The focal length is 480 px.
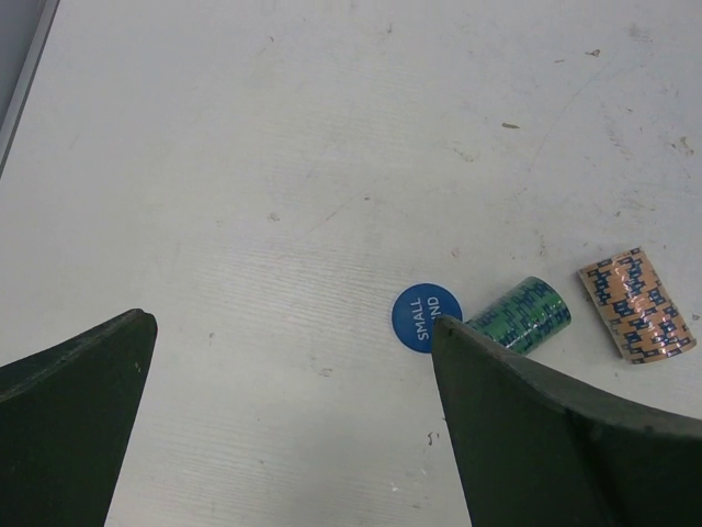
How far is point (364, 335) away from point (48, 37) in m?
0.369

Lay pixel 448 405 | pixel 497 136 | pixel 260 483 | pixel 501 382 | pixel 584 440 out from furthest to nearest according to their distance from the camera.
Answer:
pixel 497 136 → pixel 260 483 → pixel 448 405 → pixel 501 382 → pixel 584 440

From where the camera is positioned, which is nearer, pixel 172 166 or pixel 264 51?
pixel 172 166

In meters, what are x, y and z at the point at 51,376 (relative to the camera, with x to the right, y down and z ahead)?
(-0.058, 0.022, 0.086)

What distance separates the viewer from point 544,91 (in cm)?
38.2

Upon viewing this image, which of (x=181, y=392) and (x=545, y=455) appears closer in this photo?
(x=545, y=455)

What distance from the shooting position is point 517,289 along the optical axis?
0.322 meters

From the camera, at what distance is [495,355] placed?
4.23 inches

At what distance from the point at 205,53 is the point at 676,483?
0.416 metres

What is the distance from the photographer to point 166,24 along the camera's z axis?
39.1cm

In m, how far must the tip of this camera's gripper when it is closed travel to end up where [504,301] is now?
0.207

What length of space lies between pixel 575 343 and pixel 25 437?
0.338 metres

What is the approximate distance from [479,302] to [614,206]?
0.123 metres

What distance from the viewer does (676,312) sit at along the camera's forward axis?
0.310 metres

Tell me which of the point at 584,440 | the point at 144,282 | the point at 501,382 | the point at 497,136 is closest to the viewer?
the point at 584,440

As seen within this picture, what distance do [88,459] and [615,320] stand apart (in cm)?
31.5

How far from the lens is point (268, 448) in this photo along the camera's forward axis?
12.59 inches

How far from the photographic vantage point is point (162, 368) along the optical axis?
32.9cm

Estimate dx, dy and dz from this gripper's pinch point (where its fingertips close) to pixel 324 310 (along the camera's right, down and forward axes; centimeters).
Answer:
(-0.1, 1.5, 19.3)

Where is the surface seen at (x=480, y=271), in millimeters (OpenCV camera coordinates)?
(92, 6, 350)

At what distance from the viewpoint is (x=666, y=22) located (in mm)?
397

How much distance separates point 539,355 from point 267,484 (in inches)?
8.12

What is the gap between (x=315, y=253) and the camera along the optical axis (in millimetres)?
350

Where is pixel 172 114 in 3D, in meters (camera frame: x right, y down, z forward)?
(-0.144, -0.120, 0.373)

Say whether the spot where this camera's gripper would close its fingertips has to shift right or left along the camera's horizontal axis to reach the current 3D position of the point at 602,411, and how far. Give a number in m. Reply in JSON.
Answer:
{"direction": "right", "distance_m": 0.059}

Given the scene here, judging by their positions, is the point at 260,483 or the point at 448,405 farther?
the point at 260,483

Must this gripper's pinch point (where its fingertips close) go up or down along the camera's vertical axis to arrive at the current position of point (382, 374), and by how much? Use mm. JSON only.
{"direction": "down", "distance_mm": 59}
